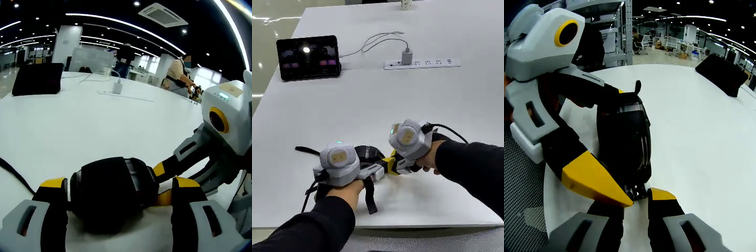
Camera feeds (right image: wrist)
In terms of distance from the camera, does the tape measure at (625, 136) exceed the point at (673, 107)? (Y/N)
N
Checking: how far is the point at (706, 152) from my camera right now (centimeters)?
14.8 cm
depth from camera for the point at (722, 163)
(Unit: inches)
5.1 in
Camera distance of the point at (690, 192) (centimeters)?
11.0 cm
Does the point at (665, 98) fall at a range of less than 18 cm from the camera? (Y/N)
N
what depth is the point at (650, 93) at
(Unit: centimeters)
25.8 cm
